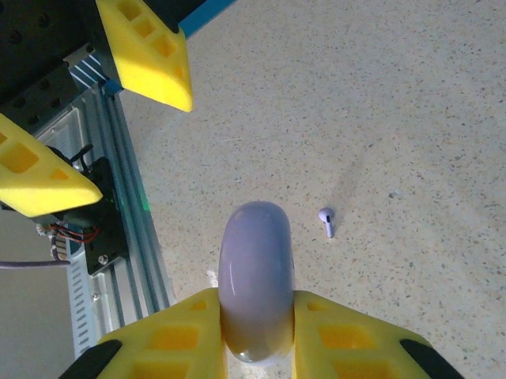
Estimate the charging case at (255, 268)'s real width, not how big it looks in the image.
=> 1.9 cm
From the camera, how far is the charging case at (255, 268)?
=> 7.9 cm
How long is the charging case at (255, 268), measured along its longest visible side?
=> 4.4 cm
